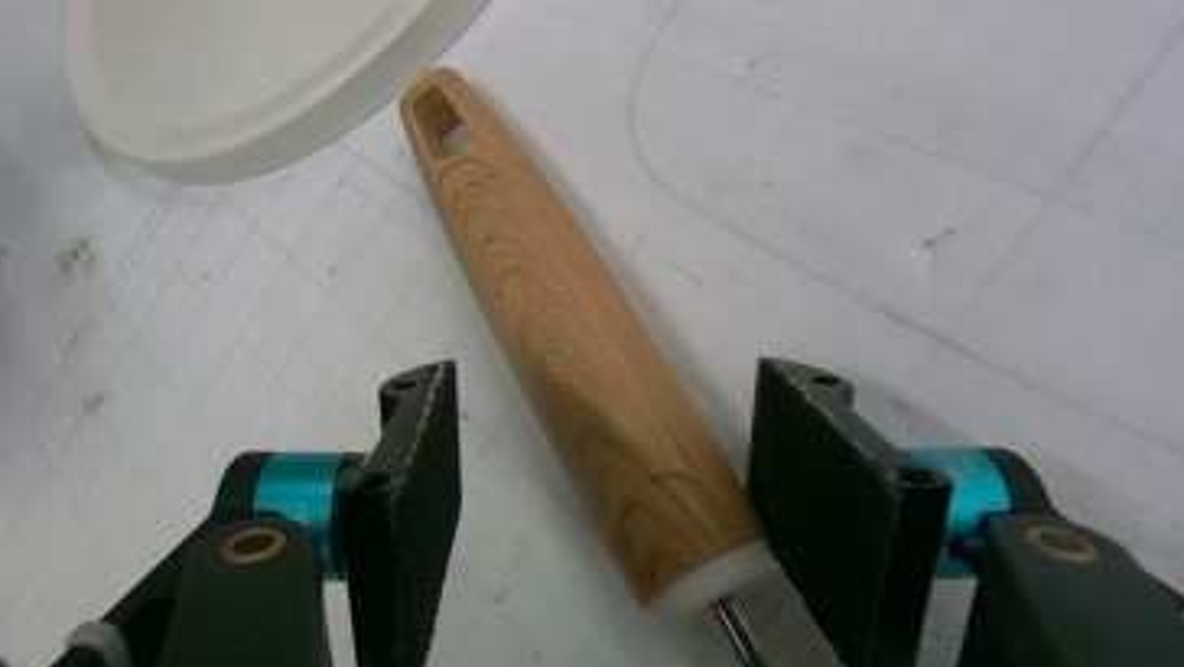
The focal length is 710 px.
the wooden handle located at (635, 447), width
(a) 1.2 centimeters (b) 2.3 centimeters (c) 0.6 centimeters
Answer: (b) 2.3 centimeters
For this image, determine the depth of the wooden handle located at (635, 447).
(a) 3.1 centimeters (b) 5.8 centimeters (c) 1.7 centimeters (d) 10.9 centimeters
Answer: (d) 10.9 centimeters
